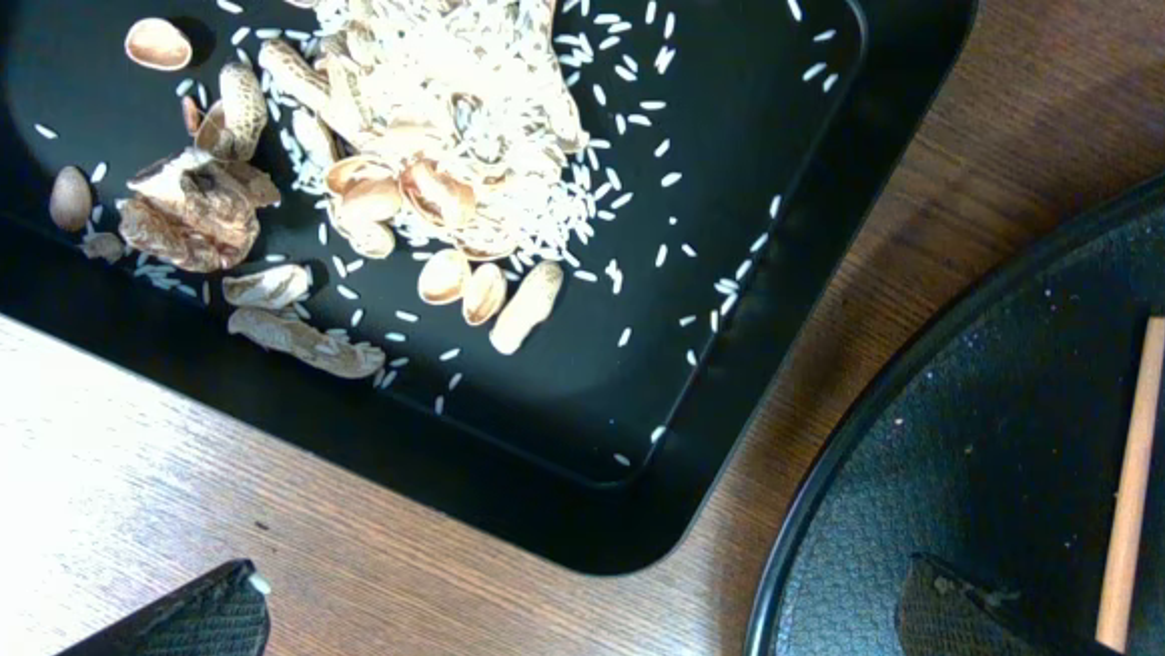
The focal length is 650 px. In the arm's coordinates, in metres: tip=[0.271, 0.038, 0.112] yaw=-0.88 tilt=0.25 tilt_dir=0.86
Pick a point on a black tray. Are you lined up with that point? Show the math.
Black tray: pixel (508, 462)
Where the gripper would land: (600, 391)
Offset right in the picture ≈ -0.030 m
Offset up in the picture ≈ -0.025 m
Picture right, in the arm's axes = (cos(yaw), sin(yaw)) = (cos(-0.88), sin(-0.88)) = (0.637, -0.771)
Picture up, in the arm's axes = (-sin(yaw), cos(yaw)) = (0.771, 0.637)
Move = offset right × picture right + offset up × picture up = -0.030 × (0.637, -0.771) + (-0.025) × (0.771, 0.637) = (-0.038, 0.007) m
New position = tip + move = (0.271, 0.038) + (-0.038, 0.007) = (0.233, 0.045) m
Length of the move = √((-0.038)² + 0.007²) = 0.039 m
Lined up (within 0.02 m)? 0.039 ≥ 0.02, so no
